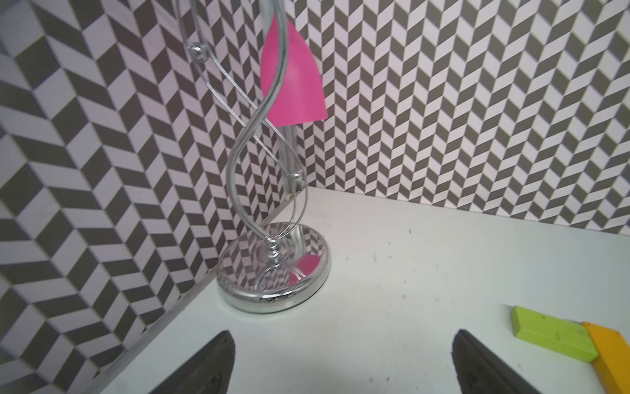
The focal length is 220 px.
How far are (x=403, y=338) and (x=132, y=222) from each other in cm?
31.2

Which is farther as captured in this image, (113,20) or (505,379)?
(113,20)

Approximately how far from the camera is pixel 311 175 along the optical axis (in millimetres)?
556

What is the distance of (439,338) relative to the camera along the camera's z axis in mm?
224

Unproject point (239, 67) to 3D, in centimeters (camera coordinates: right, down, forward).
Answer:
(-15.2, -21.9, 36.4)

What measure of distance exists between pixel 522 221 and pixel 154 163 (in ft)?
1.876

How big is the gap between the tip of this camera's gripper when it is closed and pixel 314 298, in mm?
178

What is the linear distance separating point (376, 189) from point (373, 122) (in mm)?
135

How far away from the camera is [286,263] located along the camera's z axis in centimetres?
28.3

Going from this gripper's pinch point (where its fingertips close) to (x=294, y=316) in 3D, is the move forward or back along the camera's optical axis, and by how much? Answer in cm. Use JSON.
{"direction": "forward", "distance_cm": 15.2}

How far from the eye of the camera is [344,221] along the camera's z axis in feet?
1.306

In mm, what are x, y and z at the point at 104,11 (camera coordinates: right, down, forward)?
(-210, -170, 204)

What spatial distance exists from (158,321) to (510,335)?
0.398m

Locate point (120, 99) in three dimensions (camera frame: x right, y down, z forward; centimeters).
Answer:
(-21.5, -10.4, 22.4)

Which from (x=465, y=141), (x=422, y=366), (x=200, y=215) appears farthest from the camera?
(x=465, y=141)

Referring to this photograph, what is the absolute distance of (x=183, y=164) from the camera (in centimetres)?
29.1

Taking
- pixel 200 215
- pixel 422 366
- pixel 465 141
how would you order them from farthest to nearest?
pixel 465 141 > pixel 200 215 > pixel 422 366

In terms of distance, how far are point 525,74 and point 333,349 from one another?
1.508ft

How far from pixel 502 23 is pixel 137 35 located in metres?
0.472

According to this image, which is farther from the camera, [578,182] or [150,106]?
[578,182]

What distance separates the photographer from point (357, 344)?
220mm

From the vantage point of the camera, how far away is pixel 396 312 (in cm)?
24.9

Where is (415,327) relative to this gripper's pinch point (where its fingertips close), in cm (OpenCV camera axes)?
(8.8, 6.7, 13.8)

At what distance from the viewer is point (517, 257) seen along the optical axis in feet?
1.051

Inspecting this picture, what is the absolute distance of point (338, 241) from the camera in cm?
35.1

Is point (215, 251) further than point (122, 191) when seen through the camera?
Yes

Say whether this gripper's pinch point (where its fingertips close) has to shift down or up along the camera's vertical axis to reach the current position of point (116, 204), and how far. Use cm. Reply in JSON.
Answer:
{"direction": "up", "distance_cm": 5.5}
